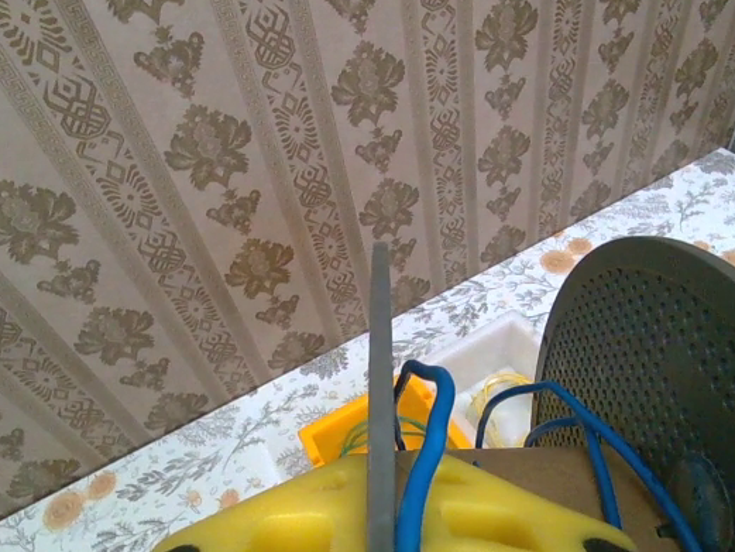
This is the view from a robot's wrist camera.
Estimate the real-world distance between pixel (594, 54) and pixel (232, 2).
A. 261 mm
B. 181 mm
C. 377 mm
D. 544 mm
C
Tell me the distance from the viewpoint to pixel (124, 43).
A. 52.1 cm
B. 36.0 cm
B
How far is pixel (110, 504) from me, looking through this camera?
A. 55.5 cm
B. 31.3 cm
A
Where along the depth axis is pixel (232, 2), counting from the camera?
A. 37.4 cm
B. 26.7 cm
A
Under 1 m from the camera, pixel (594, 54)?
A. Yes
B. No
A
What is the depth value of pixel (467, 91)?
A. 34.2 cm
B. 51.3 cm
B
